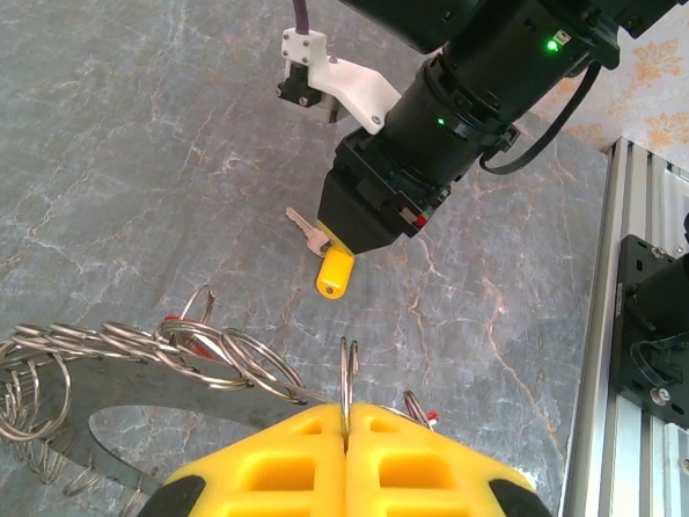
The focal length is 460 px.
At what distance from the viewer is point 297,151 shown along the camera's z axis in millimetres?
411

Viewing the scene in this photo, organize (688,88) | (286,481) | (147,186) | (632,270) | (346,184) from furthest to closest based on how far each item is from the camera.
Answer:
(688,88), (632,270), (147,186), (346,184), (286,481)

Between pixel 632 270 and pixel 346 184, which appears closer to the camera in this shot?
pixel 346 184

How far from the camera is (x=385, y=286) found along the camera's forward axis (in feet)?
1.158

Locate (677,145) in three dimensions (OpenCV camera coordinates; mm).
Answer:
(442, -150, 603)

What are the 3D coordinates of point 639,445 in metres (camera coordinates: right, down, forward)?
(0.221, 0.140, 0.340)

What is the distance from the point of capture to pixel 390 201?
0.835 feet

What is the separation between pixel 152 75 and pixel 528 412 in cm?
42.2

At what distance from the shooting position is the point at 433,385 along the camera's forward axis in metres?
0.316

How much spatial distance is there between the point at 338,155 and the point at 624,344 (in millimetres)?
301

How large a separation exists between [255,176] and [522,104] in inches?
8.78

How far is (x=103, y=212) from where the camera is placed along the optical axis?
12.38 inches

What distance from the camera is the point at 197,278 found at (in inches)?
12.12

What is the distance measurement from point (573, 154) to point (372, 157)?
1.350 feet

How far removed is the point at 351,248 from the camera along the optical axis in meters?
0.309

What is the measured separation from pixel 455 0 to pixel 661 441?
35.4 centimetres

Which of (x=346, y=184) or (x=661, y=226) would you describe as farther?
(x=661, y=226)

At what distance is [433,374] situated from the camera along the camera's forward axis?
32.0cm

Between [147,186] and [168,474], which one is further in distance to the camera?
[147,186]

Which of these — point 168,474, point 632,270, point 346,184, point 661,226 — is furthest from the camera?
point 661,226

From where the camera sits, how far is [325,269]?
0.332 meters

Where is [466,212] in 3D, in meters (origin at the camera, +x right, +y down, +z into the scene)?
(0.115, -0.043, 0.433)

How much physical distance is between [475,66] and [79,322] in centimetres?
26.1
